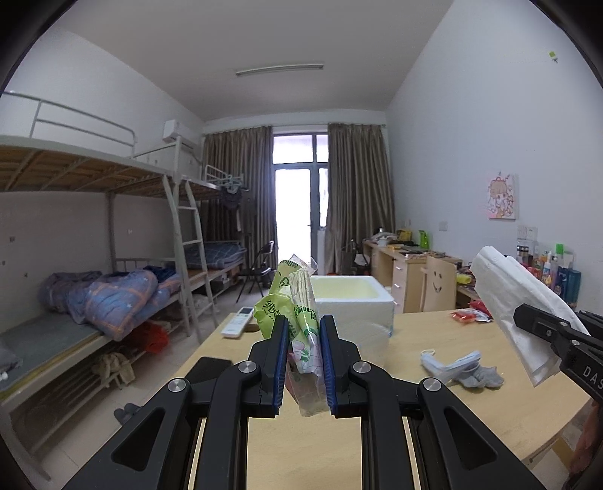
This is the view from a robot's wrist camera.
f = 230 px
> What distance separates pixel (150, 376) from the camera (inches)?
49 in
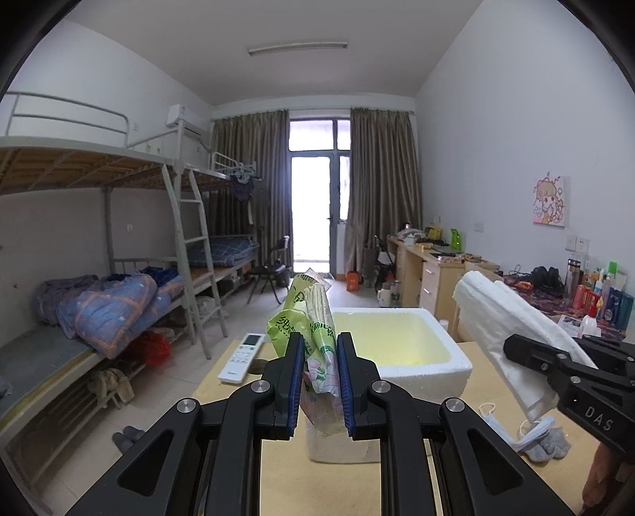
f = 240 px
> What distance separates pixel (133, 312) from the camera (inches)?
40 in
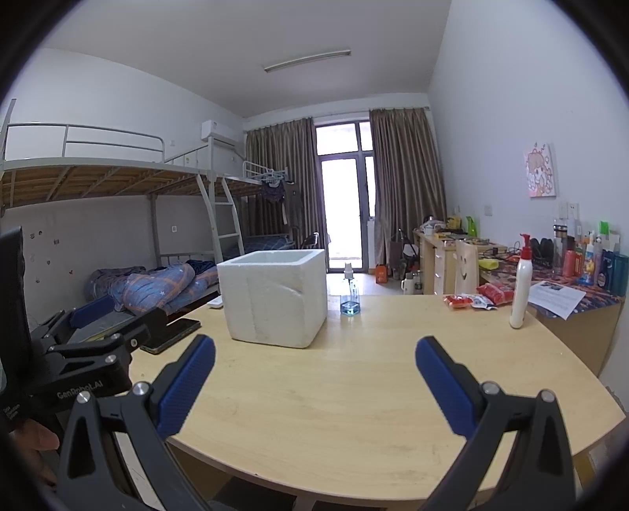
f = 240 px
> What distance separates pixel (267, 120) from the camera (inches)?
151 in
